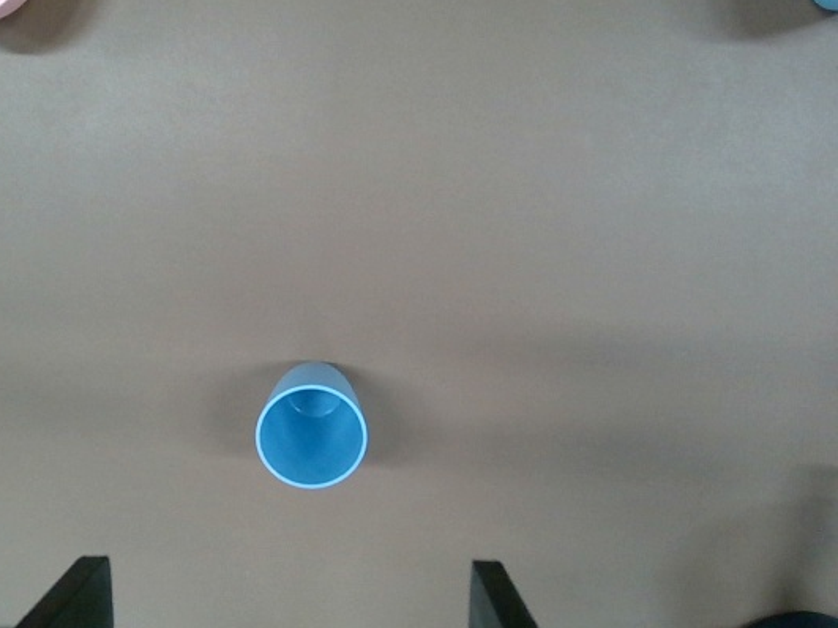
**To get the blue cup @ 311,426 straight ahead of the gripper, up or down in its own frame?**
Down

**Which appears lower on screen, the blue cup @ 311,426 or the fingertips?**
The fingertips

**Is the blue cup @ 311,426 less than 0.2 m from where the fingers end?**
Nope

